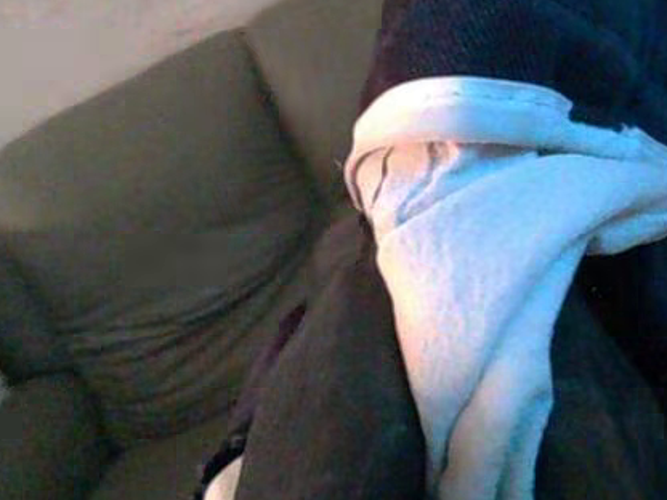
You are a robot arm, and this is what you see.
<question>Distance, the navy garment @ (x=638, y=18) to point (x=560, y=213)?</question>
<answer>roughly 3.9 centimeters</answer>
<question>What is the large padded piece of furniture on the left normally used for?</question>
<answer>Sitting and relaxing</answer>
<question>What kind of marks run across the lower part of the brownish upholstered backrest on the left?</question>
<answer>Wrinkles or creases</answer>
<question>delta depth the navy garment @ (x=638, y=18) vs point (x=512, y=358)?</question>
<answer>roughly 2.5 centimeters</answer>
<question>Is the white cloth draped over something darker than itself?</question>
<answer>Yes, it is</answer>
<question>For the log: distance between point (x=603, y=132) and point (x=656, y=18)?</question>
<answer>roughly 2.8 centimeters</answer>
